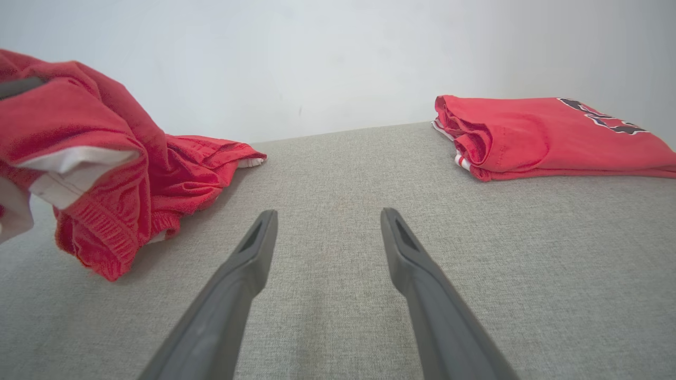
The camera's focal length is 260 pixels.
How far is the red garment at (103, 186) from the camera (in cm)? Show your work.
True size ≈ 12.3 cm
Edges: (78, 258), (134, 99)
Size in pixels = sqrt((134 - 78)^2 + (258 - 99)^2) = 169 px
Distance = focal length * true size / size in pixels = 260 * 12.3 / 169 = 18.9 cm
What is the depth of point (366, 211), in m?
0.227
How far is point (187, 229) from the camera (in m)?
0.239
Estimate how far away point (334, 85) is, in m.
0.514
